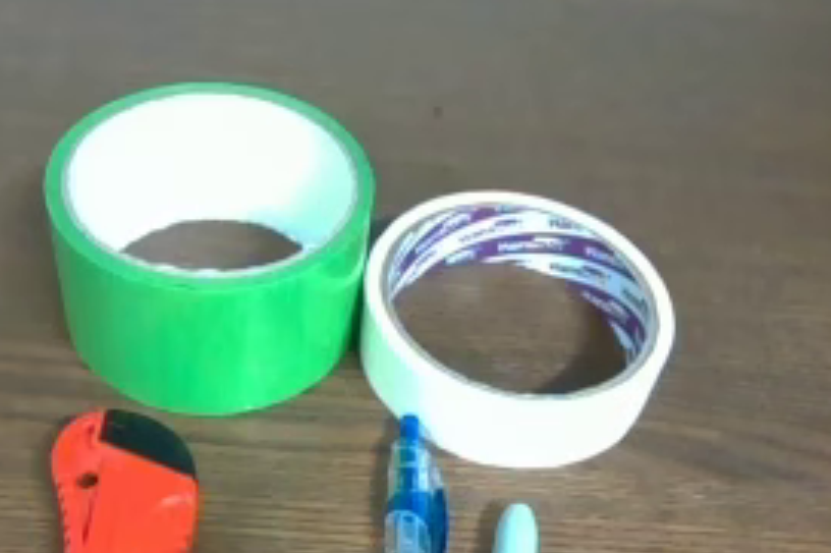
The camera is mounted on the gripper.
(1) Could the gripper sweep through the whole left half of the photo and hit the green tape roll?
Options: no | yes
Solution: yes
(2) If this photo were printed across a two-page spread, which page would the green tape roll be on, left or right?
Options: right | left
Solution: left
